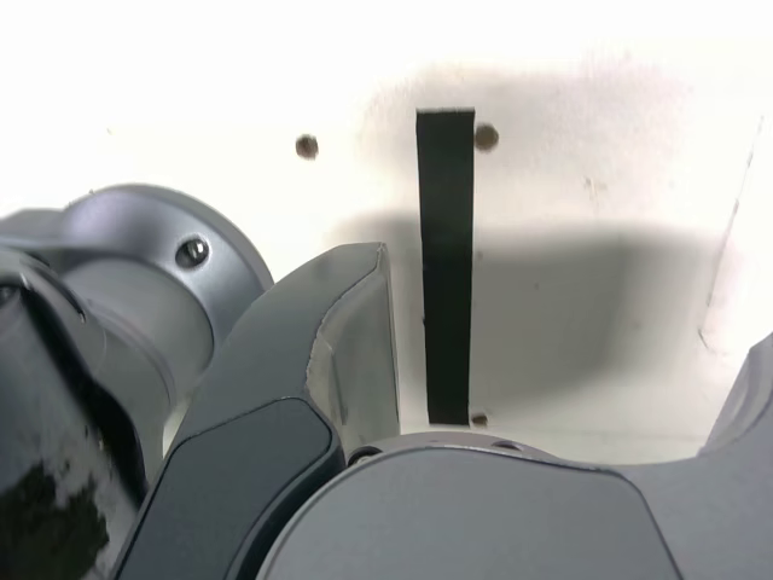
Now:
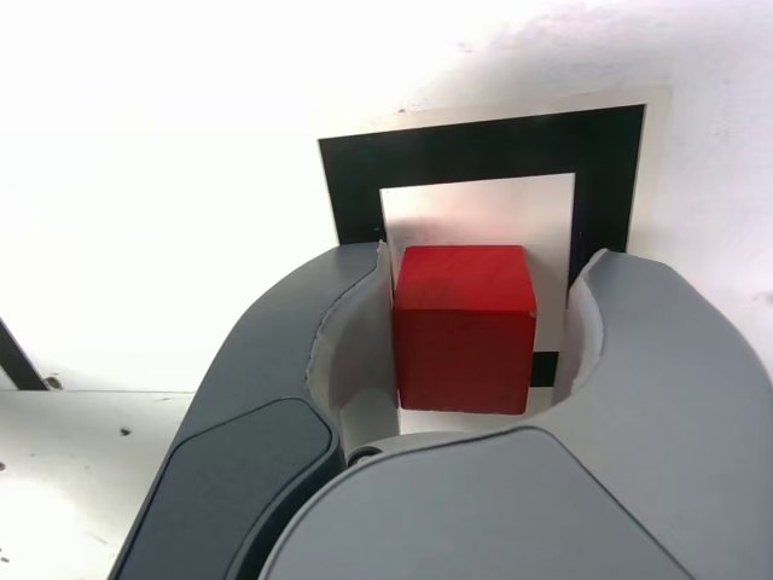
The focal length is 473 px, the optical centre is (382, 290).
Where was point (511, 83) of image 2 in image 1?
out of view
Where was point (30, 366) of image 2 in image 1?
[465, 403]
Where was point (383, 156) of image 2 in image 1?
out of view
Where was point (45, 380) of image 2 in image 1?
[471, 417]
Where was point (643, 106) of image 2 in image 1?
out of view
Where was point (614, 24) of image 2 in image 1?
out of view
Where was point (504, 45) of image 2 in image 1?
out of view
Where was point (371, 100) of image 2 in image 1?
out of view
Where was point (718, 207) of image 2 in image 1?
out of view
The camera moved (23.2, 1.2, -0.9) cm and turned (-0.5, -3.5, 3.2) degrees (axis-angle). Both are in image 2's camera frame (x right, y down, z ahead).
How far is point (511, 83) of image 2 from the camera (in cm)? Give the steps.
In image 1: out of view, so can't triangulate
Depth ≈ 13.5 cm
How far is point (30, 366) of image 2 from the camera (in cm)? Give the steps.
In image 1: (465, 403)
Lens distortion: small
Corrected for the turn = (465, 403) rotated by (0.5, 3.5, -3.2) degrees = (501, 394)
Shift in x = 501 - 30 = 471 px
Pixels from centre = 501 - 382 = 119 px
Depth = (focal length * move right - pixels from centre * move ahead) / shift = (473 * 23.2 - 119 * (-0.9)) / 471 = (10973.6 - (-107.1)) / 471 = 11080.7 / 471 = 23.5 cm
